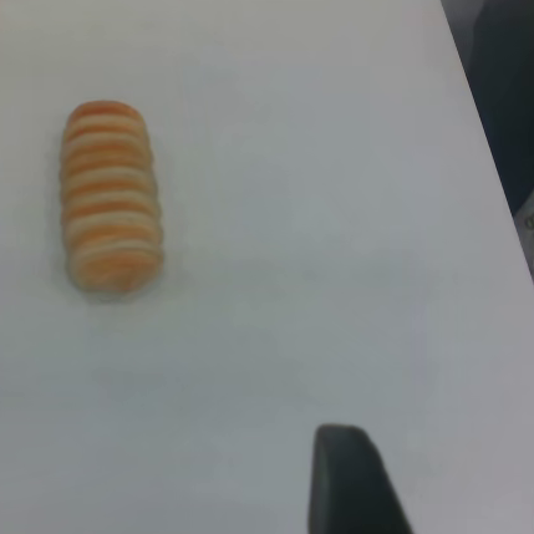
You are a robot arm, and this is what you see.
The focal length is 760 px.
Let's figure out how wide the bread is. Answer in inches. 2.4 inches
